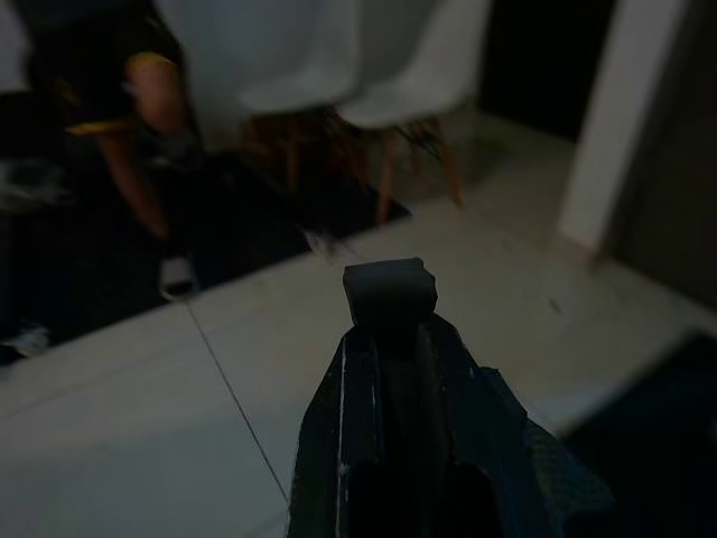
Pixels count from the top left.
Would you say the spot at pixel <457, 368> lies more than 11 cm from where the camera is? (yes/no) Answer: no
